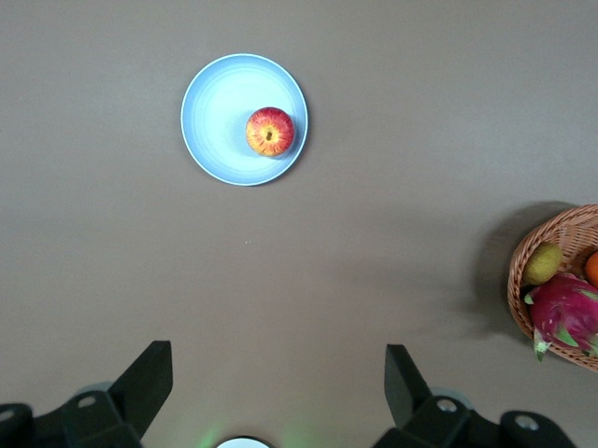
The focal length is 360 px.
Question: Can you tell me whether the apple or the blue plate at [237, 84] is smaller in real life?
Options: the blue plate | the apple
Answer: the apple

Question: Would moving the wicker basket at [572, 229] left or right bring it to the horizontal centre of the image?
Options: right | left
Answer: left

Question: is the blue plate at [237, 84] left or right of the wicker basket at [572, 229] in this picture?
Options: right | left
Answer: left

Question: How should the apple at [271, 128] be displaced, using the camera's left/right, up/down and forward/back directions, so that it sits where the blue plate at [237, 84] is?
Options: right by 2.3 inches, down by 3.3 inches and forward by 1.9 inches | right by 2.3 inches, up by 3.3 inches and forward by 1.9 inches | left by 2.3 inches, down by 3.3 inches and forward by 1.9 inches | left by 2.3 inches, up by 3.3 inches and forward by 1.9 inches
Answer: left by 2.3 inches, up by 3.3 inches and forward by 1.9 inches

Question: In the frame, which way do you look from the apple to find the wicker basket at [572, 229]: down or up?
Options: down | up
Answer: down

